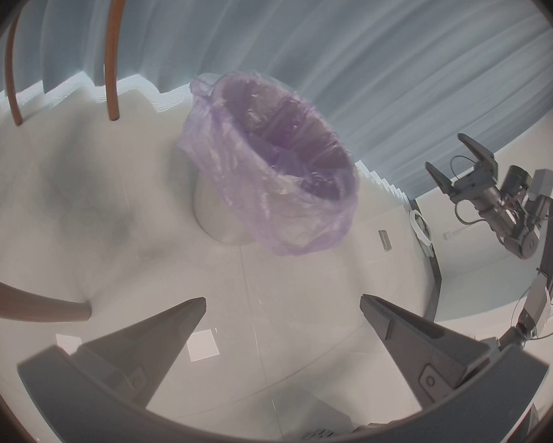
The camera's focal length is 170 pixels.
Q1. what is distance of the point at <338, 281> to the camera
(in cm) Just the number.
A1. 47

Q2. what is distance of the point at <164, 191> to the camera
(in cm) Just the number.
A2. 30

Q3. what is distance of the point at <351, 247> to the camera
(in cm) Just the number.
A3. 58

